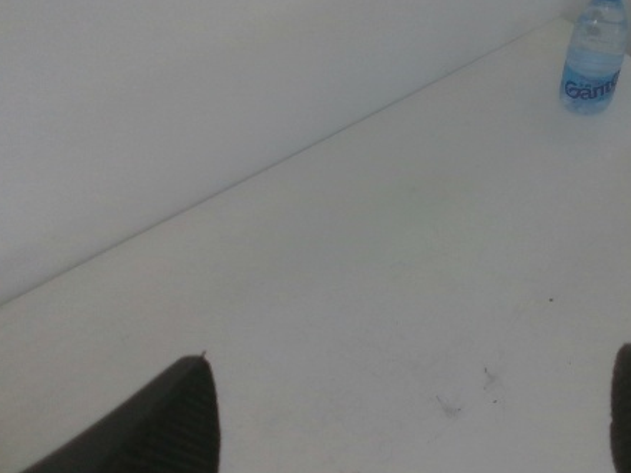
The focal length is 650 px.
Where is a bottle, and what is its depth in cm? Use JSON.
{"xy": [597, 46], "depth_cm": 72.0}
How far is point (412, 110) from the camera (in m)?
0.827
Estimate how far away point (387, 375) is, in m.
0.589
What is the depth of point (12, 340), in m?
0.635
